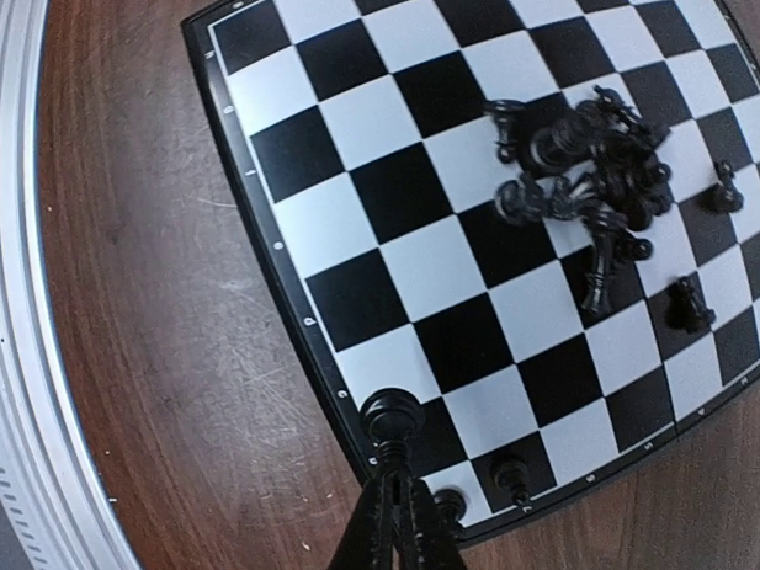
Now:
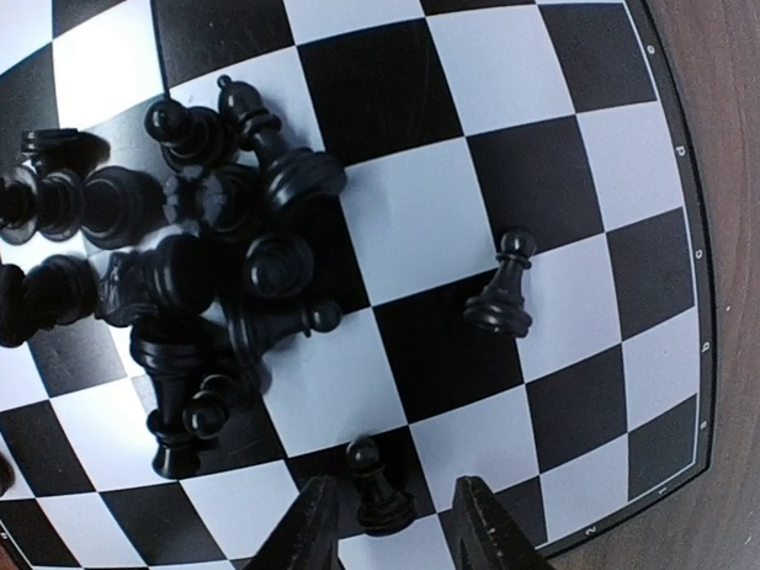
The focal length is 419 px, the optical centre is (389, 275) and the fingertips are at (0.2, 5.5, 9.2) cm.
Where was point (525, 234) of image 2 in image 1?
[729, 162]
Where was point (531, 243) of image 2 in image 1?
[732, 166]
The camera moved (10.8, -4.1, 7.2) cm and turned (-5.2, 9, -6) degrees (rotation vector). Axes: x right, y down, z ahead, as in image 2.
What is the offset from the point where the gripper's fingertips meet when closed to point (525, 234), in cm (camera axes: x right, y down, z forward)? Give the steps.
In image 1: (729, 162)
Lens distortion: too large to triangulate
Estimated depth ≈ 9.0 cm
Right of the camera = (x - centre x) × depth / focal length = (525 - 389) × 9.0 / 419 = 2.9 cm
Down from the camera = (y - centre y) × depth / focal length = (234 - 275) × 9.0 / 419 = -0.9 cm
Offset = (right, down, depth) - fingertips = (2.9, -0.9, 9.0) - (0.2, 5.5, 9.2) = (2.7, -6.4, -0.2) cm
Between the fingers? no
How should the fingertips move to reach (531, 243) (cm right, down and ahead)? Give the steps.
In image 1: (732, 166)
Lens distortion: too large to triangulate
Estimated depth ≈ 9.1 cm
Right of the camera = (x - centre x) × depth / focal length = (531 - 389) × 9.1 / 419 = 3.1 cm
Down from the camera = (y - centre y) × depth / focal length = (243 - 275) × 9.1 / 419 = -0.7 cm
Offset = (right, down, depth) - fingertips = (3.1, -0.7, 9.1) - (0.2, 5.5, 9.2) = (2.9, -6.2, -0.1) cm
Between the fingers? no
